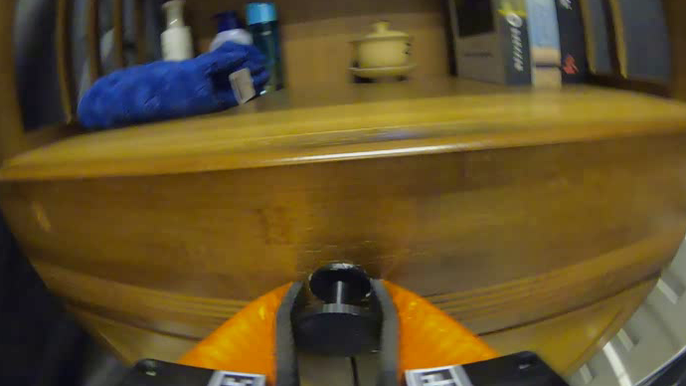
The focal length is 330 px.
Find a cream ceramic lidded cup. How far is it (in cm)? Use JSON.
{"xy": [382, 48], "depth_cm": 37.5}
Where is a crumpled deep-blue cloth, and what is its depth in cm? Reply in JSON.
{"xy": [159, 91], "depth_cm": 24.4}
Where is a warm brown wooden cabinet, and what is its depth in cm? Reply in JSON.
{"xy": [349, 225], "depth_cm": 13.4}
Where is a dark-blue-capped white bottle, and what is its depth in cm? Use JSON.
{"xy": [231, 28], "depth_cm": 40.7}
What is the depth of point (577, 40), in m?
0.242
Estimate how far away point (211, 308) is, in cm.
15.4
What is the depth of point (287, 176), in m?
0.127
